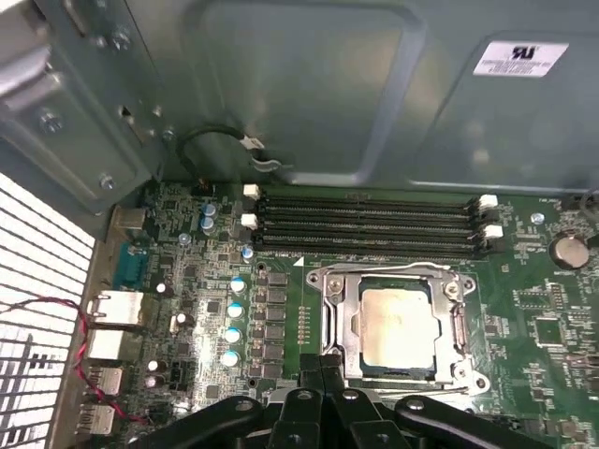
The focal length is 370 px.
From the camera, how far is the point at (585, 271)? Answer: 22.9 centimetres
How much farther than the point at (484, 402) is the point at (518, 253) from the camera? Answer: 3.2 centimetres
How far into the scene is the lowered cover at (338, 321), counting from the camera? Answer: 21.1 centimetres
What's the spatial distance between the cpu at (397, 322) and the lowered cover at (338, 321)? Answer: 3.3 centimetres
